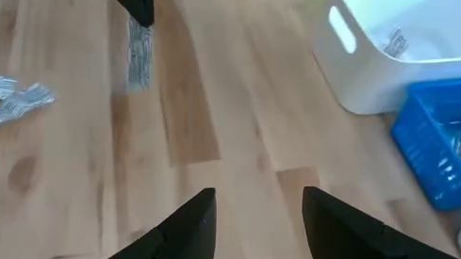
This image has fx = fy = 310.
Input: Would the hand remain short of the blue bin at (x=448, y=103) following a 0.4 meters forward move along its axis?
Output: no
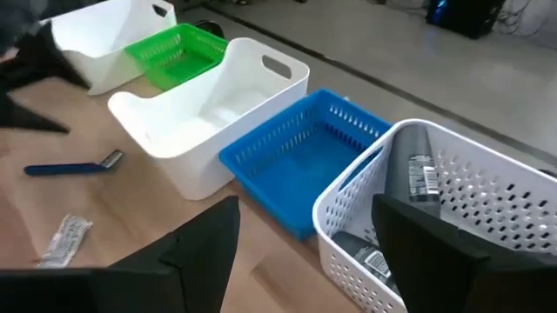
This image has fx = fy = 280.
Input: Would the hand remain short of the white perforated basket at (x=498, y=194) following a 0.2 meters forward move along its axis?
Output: no
